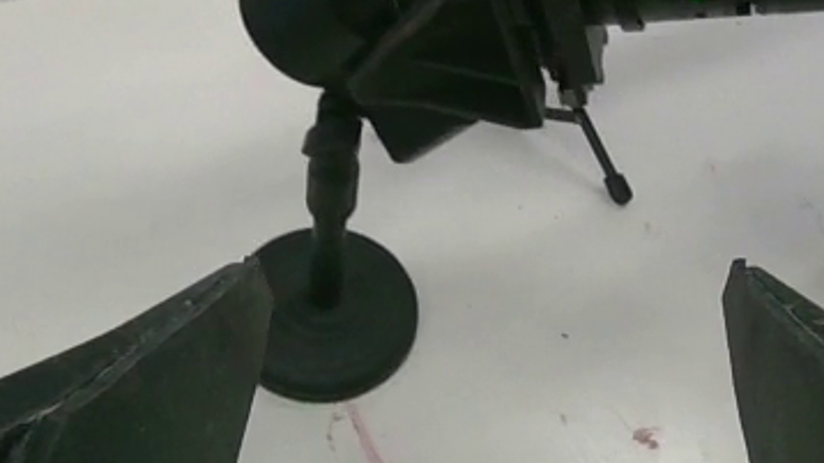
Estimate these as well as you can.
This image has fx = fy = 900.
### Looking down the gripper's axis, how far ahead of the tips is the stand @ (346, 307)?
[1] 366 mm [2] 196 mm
[2] 196 mm

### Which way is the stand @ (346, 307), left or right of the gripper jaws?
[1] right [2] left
[2] left

